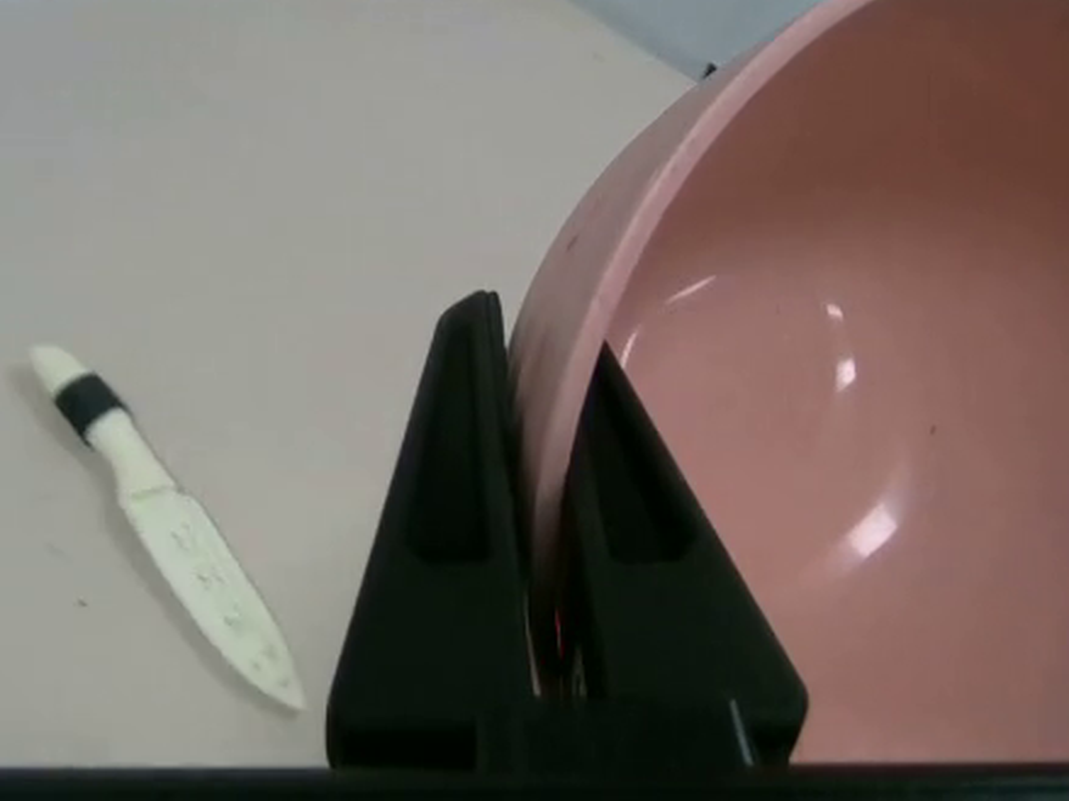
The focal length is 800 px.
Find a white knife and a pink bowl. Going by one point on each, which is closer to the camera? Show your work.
White knife: pixel (205, 578), depth ≈ 32.1 cm
Pink bowl: pixel (892, 261), depth ≈ 15.3 cm
Comparison: 15.3 < 32.1
Answer: pink bowl
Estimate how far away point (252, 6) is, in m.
0.69
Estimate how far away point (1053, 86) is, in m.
0.12
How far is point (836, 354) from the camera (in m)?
0.16
